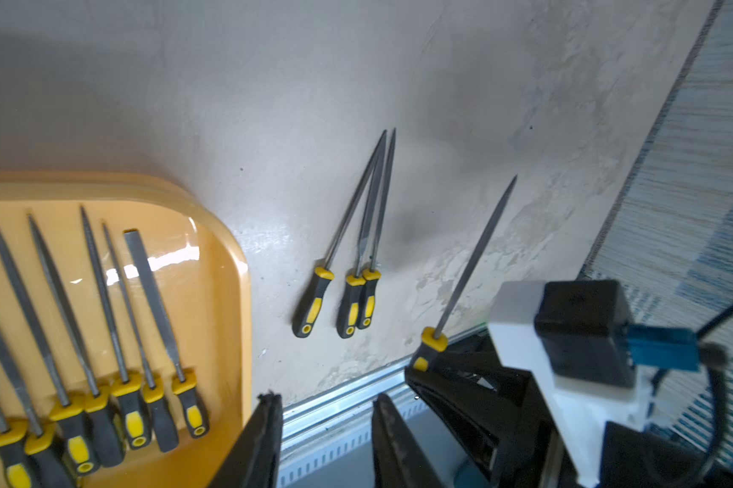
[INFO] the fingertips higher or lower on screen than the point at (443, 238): lower
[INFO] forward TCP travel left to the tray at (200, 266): 0.10 metres
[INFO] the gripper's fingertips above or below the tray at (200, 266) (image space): below
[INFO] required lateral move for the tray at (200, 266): left
